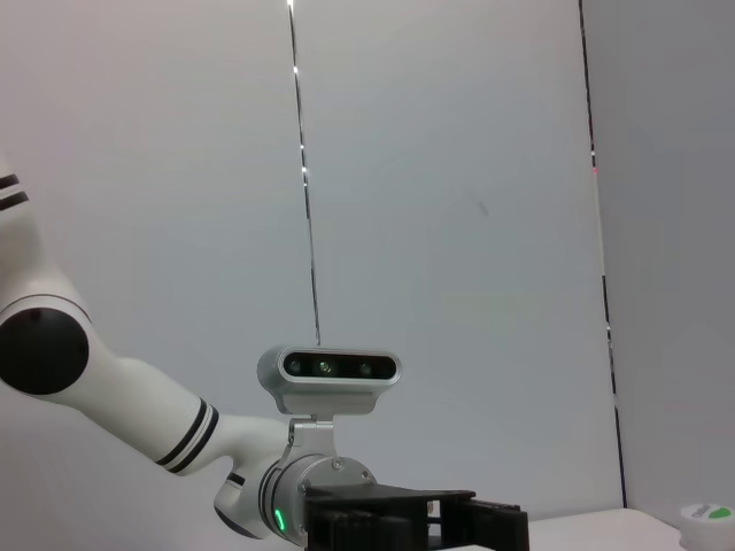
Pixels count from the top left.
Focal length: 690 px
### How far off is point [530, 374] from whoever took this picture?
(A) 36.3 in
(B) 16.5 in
(A)

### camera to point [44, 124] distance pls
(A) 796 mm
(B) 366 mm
(A)

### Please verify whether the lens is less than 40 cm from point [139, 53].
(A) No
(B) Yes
(A)

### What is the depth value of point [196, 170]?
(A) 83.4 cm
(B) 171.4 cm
(A)

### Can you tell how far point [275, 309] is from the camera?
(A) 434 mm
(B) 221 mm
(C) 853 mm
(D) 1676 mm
(C)

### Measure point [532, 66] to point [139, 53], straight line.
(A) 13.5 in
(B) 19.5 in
(B)

